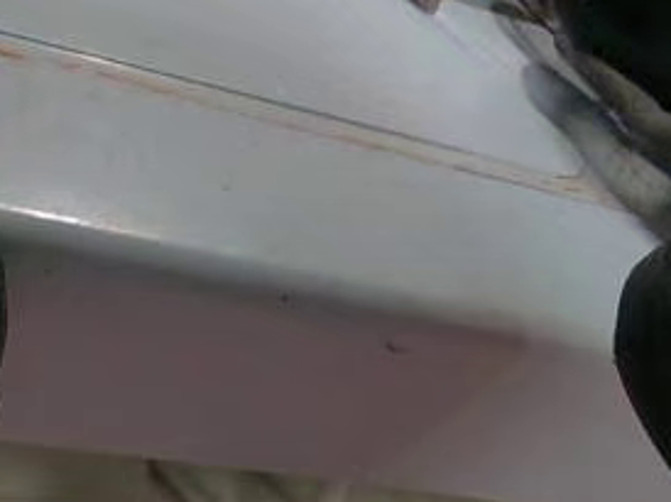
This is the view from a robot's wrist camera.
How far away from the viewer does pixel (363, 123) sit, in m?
0.149 metres from the camera.
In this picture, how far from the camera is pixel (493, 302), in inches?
5.3 inches from the camera.
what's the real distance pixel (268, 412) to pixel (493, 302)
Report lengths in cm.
Somewhere around 3.3 centimetres.
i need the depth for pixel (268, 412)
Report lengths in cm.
Around 13.2 centimetres.
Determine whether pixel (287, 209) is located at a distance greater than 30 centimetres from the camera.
No.
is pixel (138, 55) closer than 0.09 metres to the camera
No.
